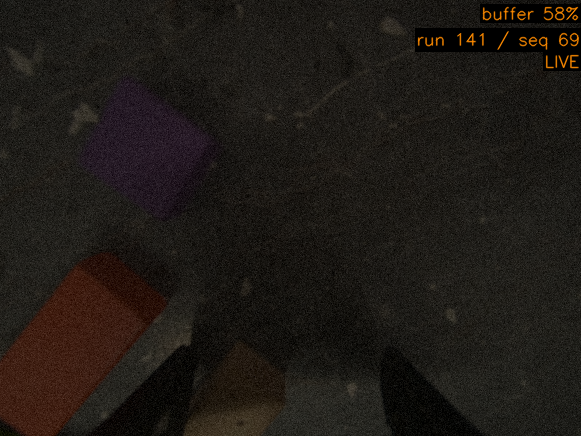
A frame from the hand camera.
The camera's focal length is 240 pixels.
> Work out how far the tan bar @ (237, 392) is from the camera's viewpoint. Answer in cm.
8.6 centimeters
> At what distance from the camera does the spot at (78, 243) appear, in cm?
9.1 centimeters
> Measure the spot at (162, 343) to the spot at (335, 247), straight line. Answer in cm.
7.8 centimeters
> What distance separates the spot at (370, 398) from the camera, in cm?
10.5 centimeters
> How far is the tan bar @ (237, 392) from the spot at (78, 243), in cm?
7.8 centimeters
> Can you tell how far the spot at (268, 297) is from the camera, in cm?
9.7 centimeters
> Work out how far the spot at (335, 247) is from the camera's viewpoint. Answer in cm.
9.5 centimeters
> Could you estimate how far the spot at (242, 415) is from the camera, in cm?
8.6 centimeters
